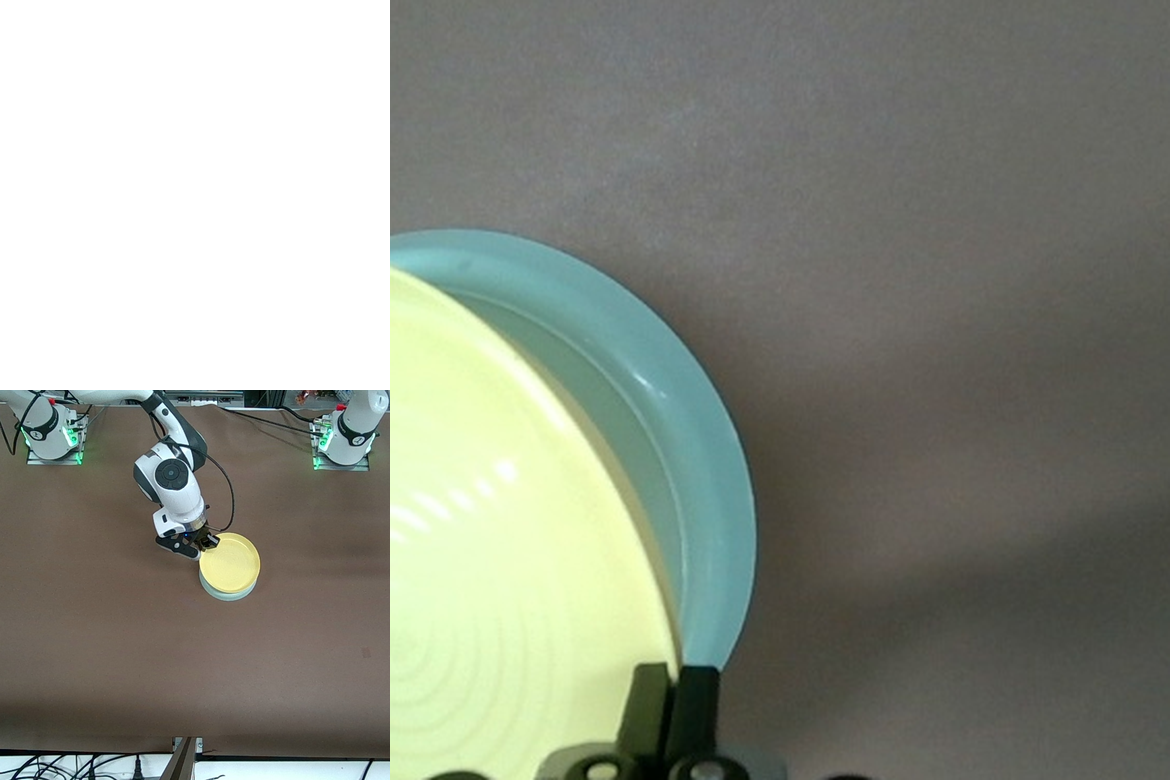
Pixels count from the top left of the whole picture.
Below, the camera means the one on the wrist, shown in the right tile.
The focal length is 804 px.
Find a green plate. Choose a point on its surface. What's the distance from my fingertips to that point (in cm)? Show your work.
Where the fingertips would meet: at (681, 717), depth ≈ 16.4 cm
Green plate: at (688, 443), depth ≈ 22.4 cm
Forward = object depth − fingertip depth = 22.4 − 16.4 = 6.0 cm
Right of the fingertips ≈ -0.2 cm
Down from the fingertips ≈ -5.5 cm
Distance = √(forward² + right² + down²) = √(6.0² + (-0.2)² + (-5.5)²) = 8.1 cm
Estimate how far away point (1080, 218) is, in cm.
20.8
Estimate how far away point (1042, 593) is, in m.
0.227
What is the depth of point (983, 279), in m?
0.215
